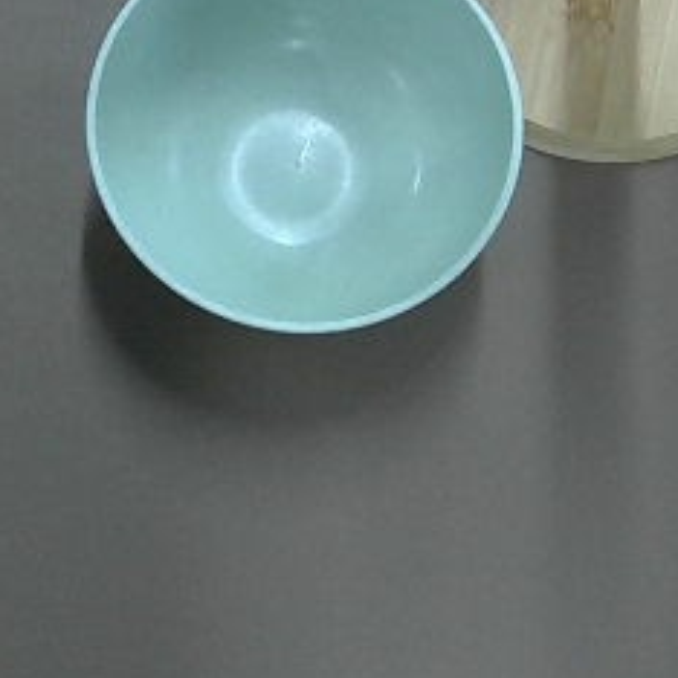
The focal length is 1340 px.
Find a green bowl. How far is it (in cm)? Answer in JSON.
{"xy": [305, 97], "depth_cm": 46.3}
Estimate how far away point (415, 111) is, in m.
0.451
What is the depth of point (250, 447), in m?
0.445
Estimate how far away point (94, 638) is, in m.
0.431
